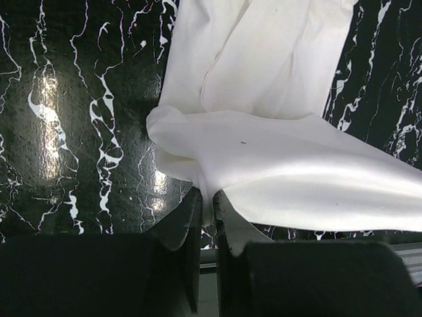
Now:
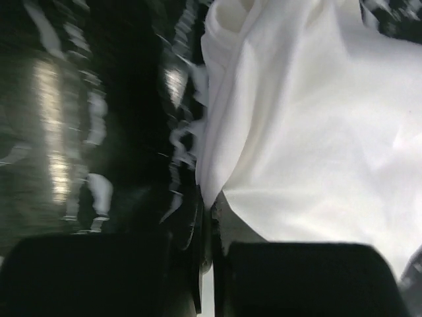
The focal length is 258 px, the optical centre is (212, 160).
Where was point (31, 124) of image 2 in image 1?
out of view
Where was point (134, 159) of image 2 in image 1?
out of view
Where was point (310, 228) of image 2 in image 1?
out of view
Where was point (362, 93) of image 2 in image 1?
out of view
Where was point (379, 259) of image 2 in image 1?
on the gripper
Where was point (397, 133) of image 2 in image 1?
out of view
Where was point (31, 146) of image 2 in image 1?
out of view
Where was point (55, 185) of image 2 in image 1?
out of view
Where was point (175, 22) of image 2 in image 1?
out of view
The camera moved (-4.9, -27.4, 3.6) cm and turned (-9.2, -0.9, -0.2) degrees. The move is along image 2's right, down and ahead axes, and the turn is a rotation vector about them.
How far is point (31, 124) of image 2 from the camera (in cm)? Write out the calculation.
Same point in image 1: out of view, so can't triangulate
Depth ≈ 11.5 cm
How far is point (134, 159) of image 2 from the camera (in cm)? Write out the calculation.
Same point in image 1: out of view, so can't triangulate
Depth ≈ 13.8 cm
